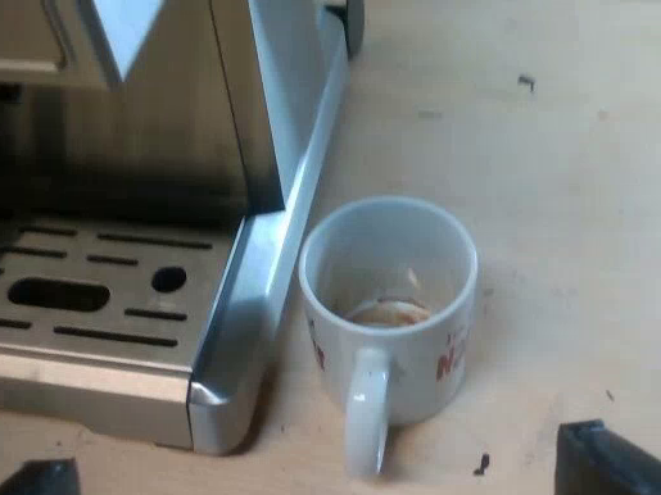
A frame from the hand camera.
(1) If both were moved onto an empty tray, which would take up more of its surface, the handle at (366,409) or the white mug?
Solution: the white mug
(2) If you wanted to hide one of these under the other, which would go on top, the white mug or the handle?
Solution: the white mug
